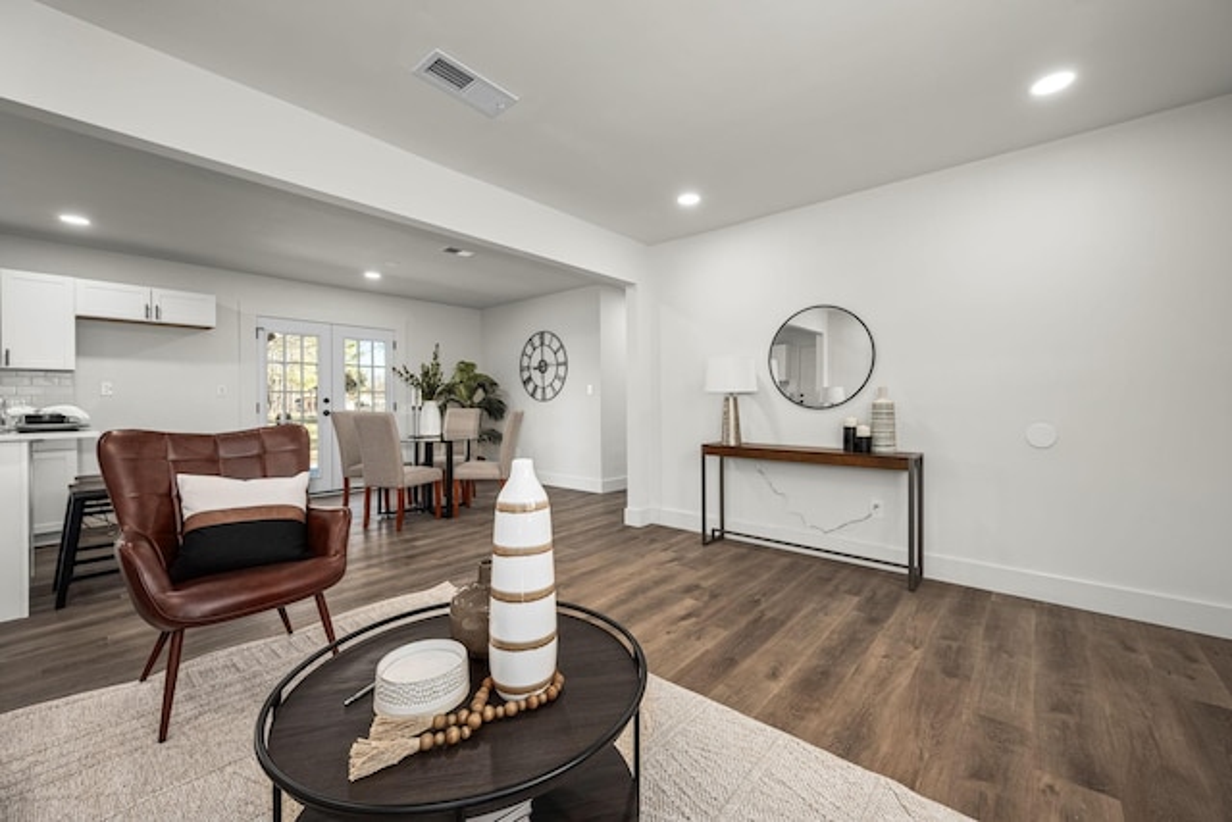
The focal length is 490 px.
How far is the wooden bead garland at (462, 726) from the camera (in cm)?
91.1
